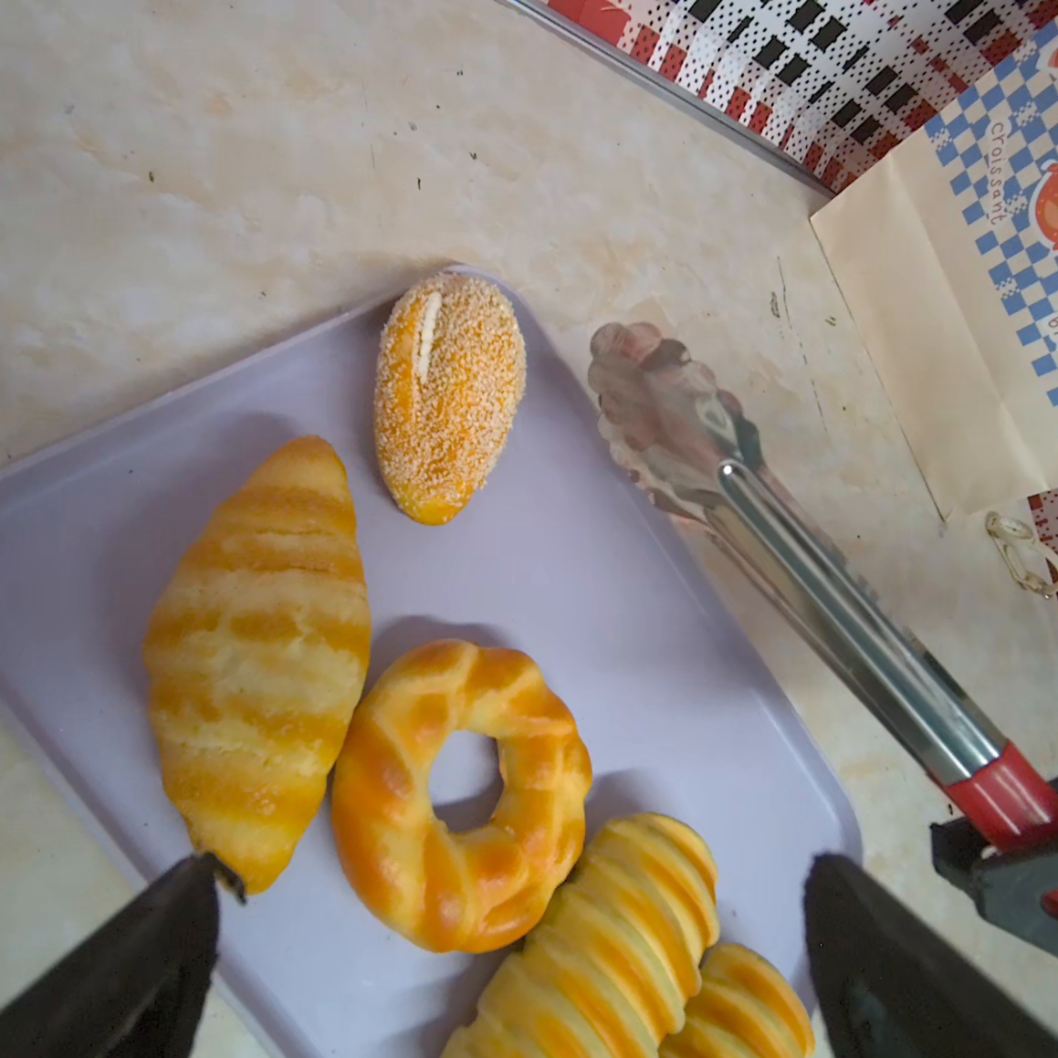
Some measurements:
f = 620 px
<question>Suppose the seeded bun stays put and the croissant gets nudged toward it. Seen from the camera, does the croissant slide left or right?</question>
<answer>right</answer>
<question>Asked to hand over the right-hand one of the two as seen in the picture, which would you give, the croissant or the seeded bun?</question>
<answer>the seeded bun</answer>
